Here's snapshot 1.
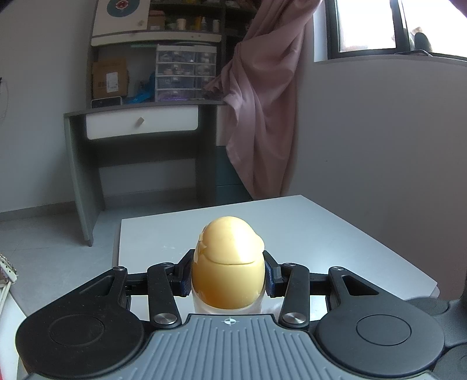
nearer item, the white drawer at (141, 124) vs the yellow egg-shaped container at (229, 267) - The yellow egg-shaped container
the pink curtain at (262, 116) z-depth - 104.8 centimetres
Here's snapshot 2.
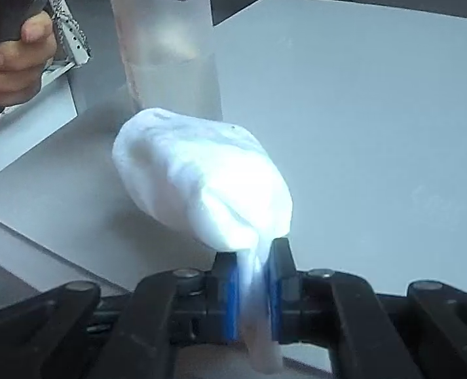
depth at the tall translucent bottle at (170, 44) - 20.7 centimetres
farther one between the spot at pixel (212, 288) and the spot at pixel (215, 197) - The spot at pixel (215, 197)
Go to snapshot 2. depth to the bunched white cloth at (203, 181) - 12.6 centimetres
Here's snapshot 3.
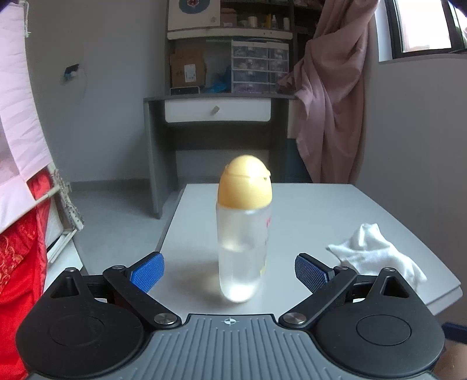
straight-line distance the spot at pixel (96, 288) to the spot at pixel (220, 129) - 163.1 centimetres
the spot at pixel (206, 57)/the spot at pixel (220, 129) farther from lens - The spot at pixel (220, 129)
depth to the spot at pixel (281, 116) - 113.0 centimetres
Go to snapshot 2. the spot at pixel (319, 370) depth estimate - 14.9 centimetres
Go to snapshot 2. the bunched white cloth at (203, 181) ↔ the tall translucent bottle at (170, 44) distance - 10.4 centimetres
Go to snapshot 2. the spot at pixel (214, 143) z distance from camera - 13.9 centimetres
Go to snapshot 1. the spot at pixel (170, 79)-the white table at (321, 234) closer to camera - The white table at (321, 234)
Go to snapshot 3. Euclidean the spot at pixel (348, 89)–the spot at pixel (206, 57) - 99.6 centimetres
